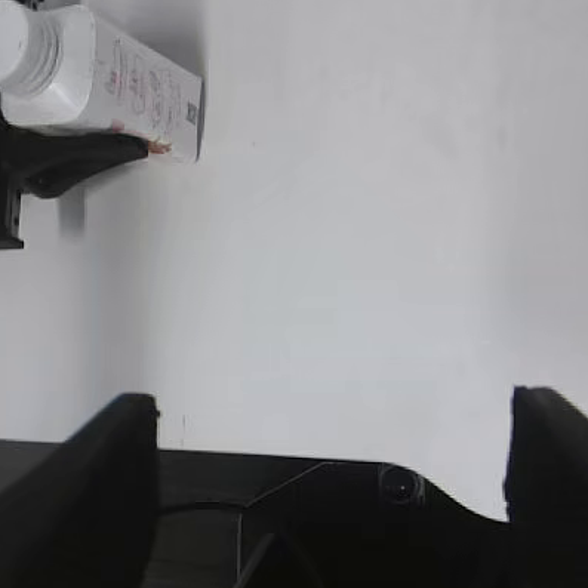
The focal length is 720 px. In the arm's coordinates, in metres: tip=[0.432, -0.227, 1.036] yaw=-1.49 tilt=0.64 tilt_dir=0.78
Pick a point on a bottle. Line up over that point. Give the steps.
Bottle: at (86, 67)
Spot straight below the gripper: (550, 368)
Offset right in the image ≈ -0.190 m
Offset up in the image ≈ 0.141 m
Image right, in the arm's axes = (cos(yaw), sin(yaw)) = (cos(-1.49), sin(-1.49)) = (0.081, -0.997)
Image up, in the arm's axes = (-sin(yaw), cos(yaw)) = (0.997, 0.081)
Move = offset right × image right + offset up × image up = -0.190 × (0.081, -0.997) + 0.141 × (0.997, 0.081) = (0.125, 0.201) m
New position = tip + move = (0.432, -0.227) + (0.125, 0.201) = (0.557, -0.026) m
Distance to move = √(0.125² + 0.201²) = 0.237 m
Lined up before moving (within 0.02 m)? 0.237 ≥ 0.02, so no
